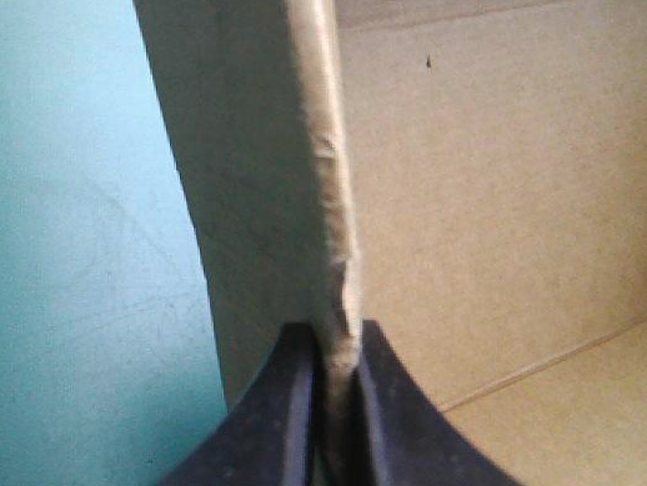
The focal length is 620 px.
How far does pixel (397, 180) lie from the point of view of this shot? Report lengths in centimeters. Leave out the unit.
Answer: 20.6
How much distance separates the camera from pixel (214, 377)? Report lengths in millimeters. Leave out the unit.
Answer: 408
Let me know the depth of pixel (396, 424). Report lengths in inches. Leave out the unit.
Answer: 3.2
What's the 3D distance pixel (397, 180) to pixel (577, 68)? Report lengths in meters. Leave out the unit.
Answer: 0.084
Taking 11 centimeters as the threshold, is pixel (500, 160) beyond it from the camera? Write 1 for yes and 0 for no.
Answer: 1
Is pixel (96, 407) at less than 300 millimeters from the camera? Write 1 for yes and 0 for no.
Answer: 0
